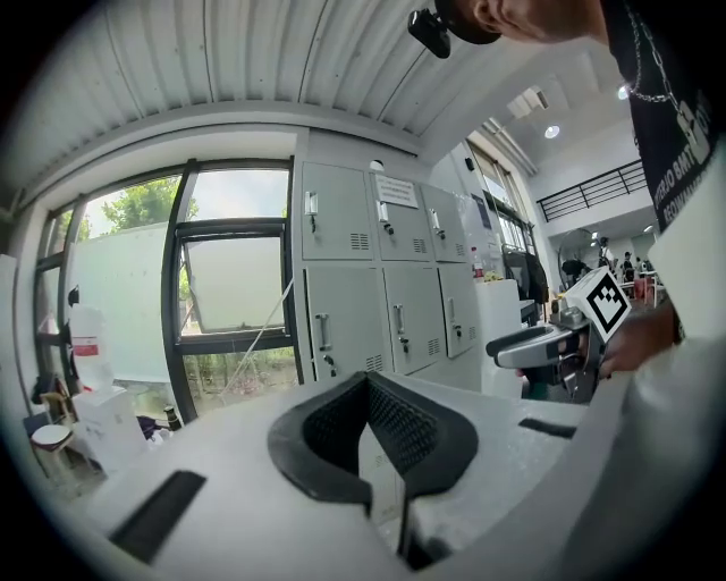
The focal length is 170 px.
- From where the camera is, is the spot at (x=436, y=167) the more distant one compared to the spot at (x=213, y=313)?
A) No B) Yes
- B) Yes
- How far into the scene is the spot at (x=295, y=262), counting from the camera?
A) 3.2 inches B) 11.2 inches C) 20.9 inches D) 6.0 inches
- C) 20.9 inches
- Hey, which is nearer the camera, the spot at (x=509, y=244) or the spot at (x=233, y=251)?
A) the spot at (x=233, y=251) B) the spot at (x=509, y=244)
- A) the spot at (x=233, y=251)
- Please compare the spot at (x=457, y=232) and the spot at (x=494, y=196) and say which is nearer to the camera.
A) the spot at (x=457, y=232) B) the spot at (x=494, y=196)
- A) the spot at (x=457, y=232)
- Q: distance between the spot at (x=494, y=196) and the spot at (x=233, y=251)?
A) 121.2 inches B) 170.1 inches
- B) 170.1 inches
